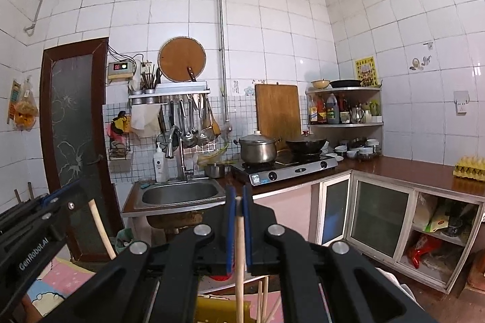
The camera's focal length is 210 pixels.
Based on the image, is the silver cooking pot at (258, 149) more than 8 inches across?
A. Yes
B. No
A
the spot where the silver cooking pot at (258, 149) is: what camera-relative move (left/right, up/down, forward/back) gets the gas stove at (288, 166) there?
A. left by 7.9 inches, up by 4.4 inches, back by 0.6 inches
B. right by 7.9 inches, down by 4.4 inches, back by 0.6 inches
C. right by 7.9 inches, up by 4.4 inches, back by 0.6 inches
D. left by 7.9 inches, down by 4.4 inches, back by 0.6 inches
A
